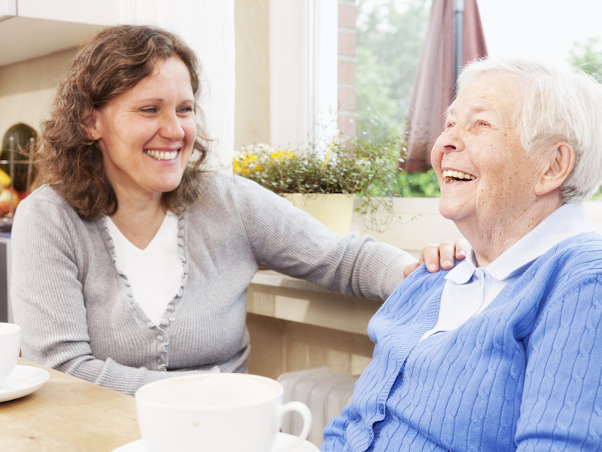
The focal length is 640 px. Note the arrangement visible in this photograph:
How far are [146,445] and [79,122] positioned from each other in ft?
3.83

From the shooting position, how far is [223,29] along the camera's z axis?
201 cm

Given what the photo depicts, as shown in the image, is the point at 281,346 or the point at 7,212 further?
the point at 7,212

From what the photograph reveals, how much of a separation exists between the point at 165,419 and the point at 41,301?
919 millimetres

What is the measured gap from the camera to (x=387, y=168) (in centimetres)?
176

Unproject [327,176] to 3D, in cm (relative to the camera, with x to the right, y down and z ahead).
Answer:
(7, -13, 176)

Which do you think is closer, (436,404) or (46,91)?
(436,404)

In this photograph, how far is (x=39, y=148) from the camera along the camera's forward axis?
167 centimetres

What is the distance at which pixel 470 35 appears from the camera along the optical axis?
6.15ft

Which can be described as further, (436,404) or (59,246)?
(59,246)

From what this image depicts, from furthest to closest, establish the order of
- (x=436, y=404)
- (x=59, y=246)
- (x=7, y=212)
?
(x=7, y=212), (x=59, y=246), (x=436, y=404)

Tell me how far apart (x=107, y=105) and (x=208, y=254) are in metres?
0.42

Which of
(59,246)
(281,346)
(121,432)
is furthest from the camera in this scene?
(281,346)

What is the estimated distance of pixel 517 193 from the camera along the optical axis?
2.96 feet

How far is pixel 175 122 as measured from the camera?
150 cm

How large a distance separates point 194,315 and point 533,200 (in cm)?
80

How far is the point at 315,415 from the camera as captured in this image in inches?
64.4

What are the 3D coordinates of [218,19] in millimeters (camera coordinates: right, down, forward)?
(-257, -641, 1999)

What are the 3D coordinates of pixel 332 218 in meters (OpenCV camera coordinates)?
(0.09, -0.02, 1.77)

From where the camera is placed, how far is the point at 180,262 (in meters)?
1.48

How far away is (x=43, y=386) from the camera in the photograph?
0.84m

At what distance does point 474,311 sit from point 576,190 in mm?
220

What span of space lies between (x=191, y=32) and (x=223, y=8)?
0.43ft
